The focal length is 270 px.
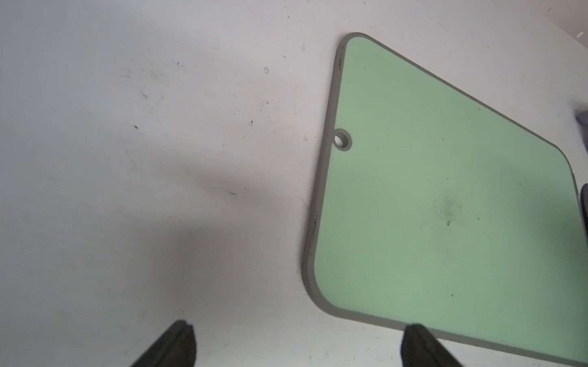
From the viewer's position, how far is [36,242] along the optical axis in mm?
136

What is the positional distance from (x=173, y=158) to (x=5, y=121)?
0.263 feet

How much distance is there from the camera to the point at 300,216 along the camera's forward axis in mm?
188

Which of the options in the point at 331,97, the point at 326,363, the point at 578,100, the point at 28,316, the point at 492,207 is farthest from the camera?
the point at 578,100

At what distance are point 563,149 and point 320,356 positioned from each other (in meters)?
0.410

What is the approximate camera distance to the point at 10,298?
0.127 metres

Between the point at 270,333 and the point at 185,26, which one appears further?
the point at 185,26

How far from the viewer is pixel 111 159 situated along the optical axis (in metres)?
0.156

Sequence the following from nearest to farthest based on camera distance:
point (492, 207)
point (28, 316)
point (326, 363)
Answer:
point (28, 316) < point (326, 363) < point (492, 207)

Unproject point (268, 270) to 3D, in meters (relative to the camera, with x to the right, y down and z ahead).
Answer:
(-0.016, 0.051, 0.170)

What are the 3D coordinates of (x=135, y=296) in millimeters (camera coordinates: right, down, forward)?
(-81, 54, 143)

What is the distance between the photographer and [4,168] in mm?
139

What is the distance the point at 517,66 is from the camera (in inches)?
14.56

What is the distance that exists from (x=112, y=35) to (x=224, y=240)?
141 millimetres

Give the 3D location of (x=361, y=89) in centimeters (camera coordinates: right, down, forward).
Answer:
(5.9, -7.7, 23.5)

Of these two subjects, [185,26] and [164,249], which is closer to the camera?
[164,249]

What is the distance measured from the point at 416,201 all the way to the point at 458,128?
10.4 cm

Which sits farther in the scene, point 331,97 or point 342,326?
point 331,97

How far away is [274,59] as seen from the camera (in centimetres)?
21.8

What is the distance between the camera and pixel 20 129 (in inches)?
5.73

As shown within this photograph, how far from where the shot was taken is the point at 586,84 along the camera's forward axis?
1.447ft

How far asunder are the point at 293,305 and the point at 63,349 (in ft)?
0.371

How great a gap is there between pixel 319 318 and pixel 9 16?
0.245 metres
